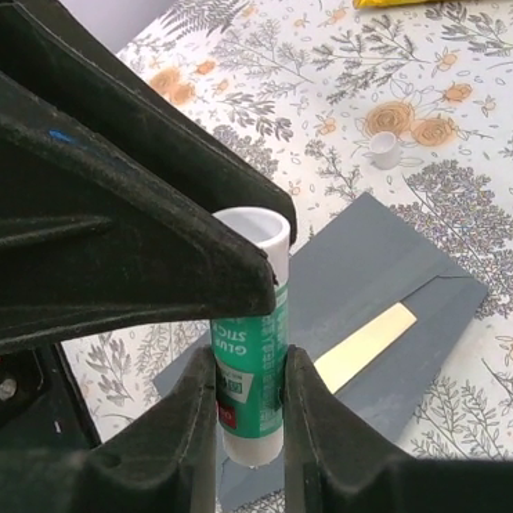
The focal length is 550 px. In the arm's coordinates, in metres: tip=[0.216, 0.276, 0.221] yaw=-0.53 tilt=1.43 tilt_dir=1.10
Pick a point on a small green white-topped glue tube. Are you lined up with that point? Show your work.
Small green white-topped glue tube: at (249, 343)
Where the gripper would land, going straight down: (255, 360)
Error right in the image: about 0.010 m
Error up in the image: about -0.007 m, ignoring height (the point only appears above the landing spot because of the viewpoint)
Image right, in the arm's axes = (cos(yaw), sin(yaw)) = (cos(-0.53), sin(-0.53)) = (0.863, -0.506)
Image up, in the arm's axes = (-sin(yaw), cos(yaw)) = (0.506, 0.863)
Move = error right * image right + error up * image up = 0.010 * (0.863, -0.506) + (-0.007) * (0.506, 0.863) = (0.005, -0.011) m
New position = tip + move = (0.216, 0.276) + (0.005, -0.011) = (0.221, 0.265) m
Length of the move = sqrt(0.005^2 + (-0.011)^2) = 0.012 m
Lined up (within 0.02 m)? 0.012 < 0.02, so yes
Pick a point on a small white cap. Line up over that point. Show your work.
Small white cap: at (385, 143)
Where the gripper would land, going straight down: (255, 360)
Error right in the image: about 0.021 m
Error up in the image: about 0.244 m
Image right, in the arm's axes = (cos(yaw), sin(yaw)) = (cos(-0.53), sin(-0.53)) = (0.863, -0.506)
Image up, in the arm's axes = (-sin(yaw), cos(yaw)) = (0.506, 0.863)
Move = error right * image right + error up * image up = 0.021 * (0.863, -0.506) + 0.244 * (0.506, 0.863) = (0.142, 0.200) m
New position = tip + move = (0.216, 0.276) + (0.142, 0.200) = (0.358, 0.476) m
Length of the move = sqrt(0.142^2 + 0.200^2) = 0.245 m
Lined up already (within 0.02 m)? 0.245 >= 0.02, so no
